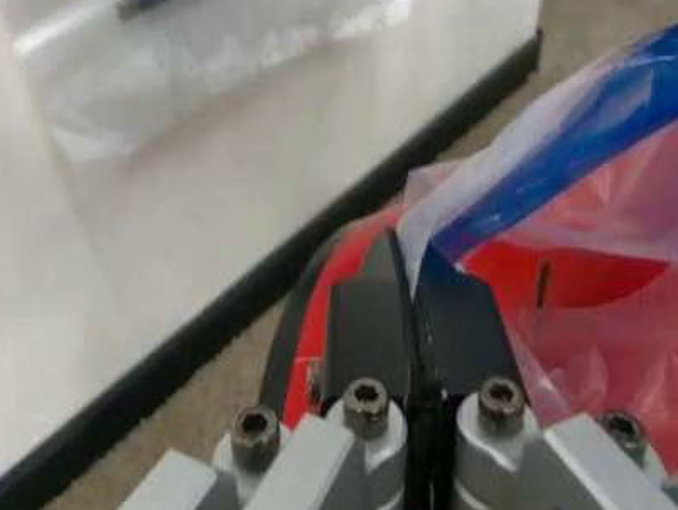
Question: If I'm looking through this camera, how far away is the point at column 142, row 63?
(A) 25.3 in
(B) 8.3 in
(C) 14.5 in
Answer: (C) 14.5 in

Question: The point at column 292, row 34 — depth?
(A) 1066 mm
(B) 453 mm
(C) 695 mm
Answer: (B) 453 mm

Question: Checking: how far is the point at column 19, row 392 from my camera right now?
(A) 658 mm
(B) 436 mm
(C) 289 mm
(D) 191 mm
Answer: (B) 436 mm

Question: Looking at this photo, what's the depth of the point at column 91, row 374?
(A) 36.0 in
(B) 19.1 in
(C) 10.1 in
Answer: (B) 19.1 in

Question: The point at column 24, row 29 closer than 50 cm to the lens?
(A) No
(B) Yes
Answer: (B) Yes

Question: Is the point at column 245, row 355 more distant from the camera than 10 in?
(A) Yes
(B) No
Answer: (A) Yes

